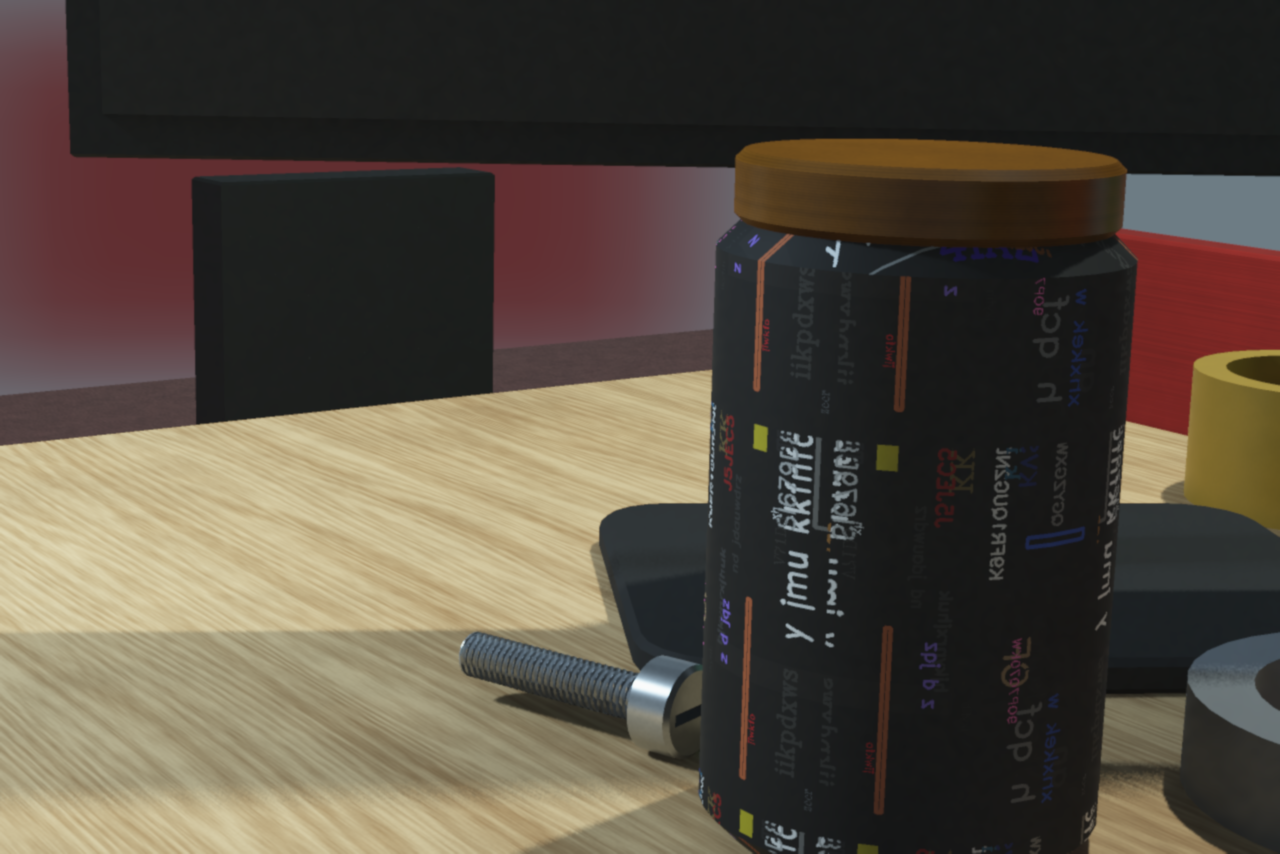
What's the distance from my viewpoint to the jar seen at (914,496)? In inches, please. 15.9 inches.
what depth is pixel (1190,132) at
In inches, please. 23.8 inches.
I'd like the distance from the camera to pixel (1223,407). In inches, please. 29.1 inches.
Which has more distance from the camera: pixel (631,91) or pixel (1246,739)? Pixel (631,91).
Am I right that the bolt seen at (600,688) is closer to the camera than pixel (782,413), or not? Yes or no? No.
